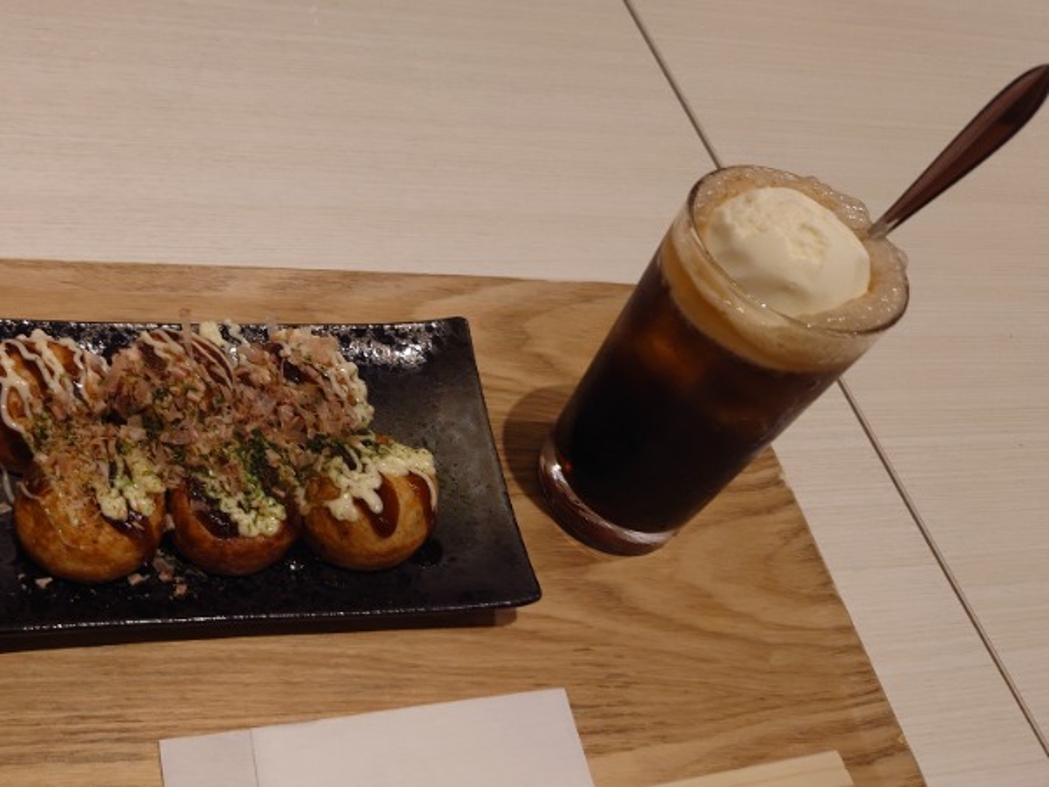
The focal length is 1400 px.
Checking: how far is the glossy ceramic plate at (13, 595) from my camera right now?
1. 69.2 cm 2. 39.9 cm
2. 39.9 cm
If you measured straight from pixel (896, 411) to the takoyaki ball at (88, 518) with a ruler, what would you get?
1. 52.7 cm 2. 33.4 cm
2. 33.4 cm
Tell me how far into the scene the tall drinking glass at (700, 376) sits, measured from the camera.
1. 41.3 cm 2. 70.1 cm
1. 41.3 cm
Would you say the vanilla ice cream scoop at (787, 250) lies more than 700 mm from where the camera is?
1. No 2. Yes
1. No
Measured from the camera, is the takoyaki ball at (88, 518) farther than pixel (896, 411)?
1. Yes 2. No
2. No
